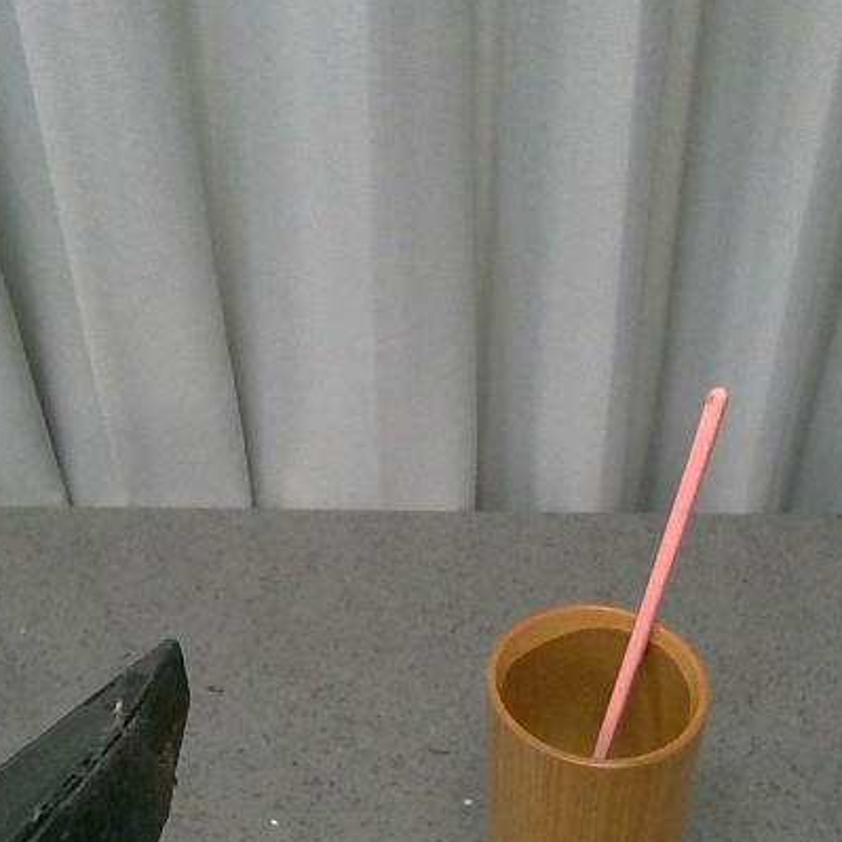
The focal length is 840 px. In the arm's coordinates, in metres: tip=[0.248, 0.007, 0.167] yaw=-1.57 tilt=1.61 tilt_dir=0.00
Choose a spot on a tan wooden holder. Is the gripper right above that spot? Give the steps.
Tan wooden holder: at (594, 809)
Spot straight below the gripper: below the image
Offset right in the image: about 0.037 m
Offset up in the image: about 0.122 m
Image right, in the arm's axes = (cos(yaw), sin(yaw)) = (cos(-1.57), sin(-1.57)) = (0.001, -1.000)
Image up, in the arm's axes = (-sin(yaw), cos(yaw)) = (1.000, 0.001)
Move = offset right * image right + offset up * image up = 0.037 * (0.001, -1.000) + 0.122 * (1.000, 0.001) = (0.122, -0.037) m
Goal = tip + move = (0.248, 0.007) + (0.122, -0.037) = (0.370, -0.030) m
Length of the move = sqrt(0.122^2 + (-0.037)^2) = 0.127 m
Lined up (within 0.02 m)? 0.127 >= 0.02, so no
